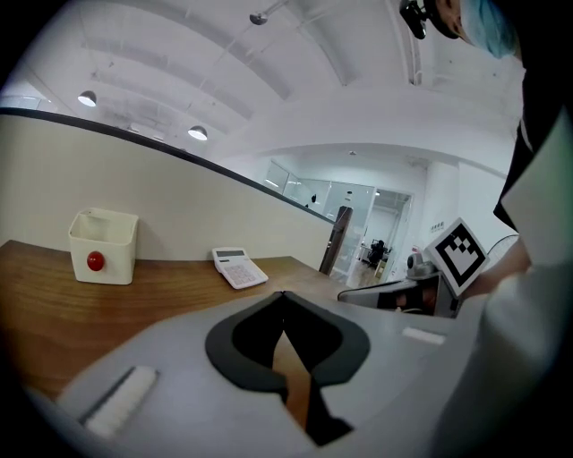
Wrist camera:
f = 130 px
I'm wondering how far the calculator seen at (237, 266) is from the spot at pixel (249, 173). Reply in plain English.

It's about 359 cm.

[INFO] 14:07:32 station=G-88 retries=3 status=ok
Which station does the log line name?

Station G-88

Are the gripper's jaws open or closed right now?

Open, with a gap between them

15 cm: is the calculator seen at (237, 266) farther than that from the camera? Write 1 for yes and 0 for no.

1

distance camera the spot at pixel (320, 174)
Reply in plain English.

Somewhere near 381 cm.

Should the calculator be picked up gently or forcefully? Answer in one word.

Gently

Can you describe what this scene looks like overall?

A gripper's black jaws reach out over a wooden desk with a low partition behind it, in a white office with a curved ceiling and hanging lamps. A cream-coloured bin and a white desk gadget with keys rest on the desk. On the right, a person in a face mask leans in near a device carrying a black and white square marker.

